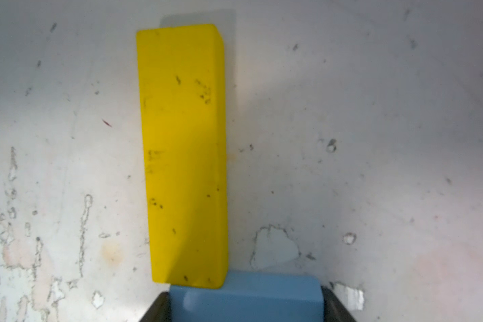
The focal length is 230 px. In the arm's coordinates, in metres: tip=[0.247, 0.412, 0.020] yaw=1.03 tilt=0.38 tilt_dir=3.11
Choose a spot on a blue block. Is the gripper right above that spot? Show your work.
Blue block: at (257, 320)
Where the gripper would land: (238, 297)
Gap right in the picture ≈ 0.009 m
Gap up in the picture ≈ -0.001 m
Picture right, in the arm's axes = (cos(yaw), sin(yaw)) = (cos(1.03), sin(1.03)) = (0.515, 0.857)
Picture up, in the arm's axes = (-sin(yaw), cos(yaw)) = (-0.857, 0.515)
Move = gap right * picture right + gap up * picture up = 0.009 * (0.515, 0.857) + (-0.001) * (-0.857, 0.515) = (0.005, 0.007) m
Goal = tip + move = (0.247, 0.412) + (0.005, 0.007) = (0.252, 0.419) m
Length of the move = sqrt(0.005^2 + 0.007^2) = 0.009 m
Lined up (within 0.02 m)? 0.009 < 0.02, so yes
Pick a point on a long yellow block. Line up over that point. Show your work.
Long yellow block: at (180, 54)
Where the gripper would land: (238, 297)
Gap right in the picture ≈ -0.019 m
Gap up in the picture ≈ 0.088 m
Picture right, in the arm's axes = (cos(yaw), sin(yaw)) = (cos(1.03), sin(1.03)) = (0.515, 0.857)
Picture up, in the arm's axes = (-sin(yaw), cos(yaw)) = (-0.857, 0.515)
Move = gap right * picture right + gap up * picture up = -0.019 * (0.515, 0.857) + 0.088 * (-0.857, 0.515) = (-0.085, 0.029) m
Goal = tip + move = (0.247, 0.412) + (-0.085, 0.029) = (0.162, 0.441) m
Length of the move = sqrt((-0.085)^2 + 0.029^2) = 0.090 m
Lined up already (within 0.02 m)? 0.090 >= 0.02, so no
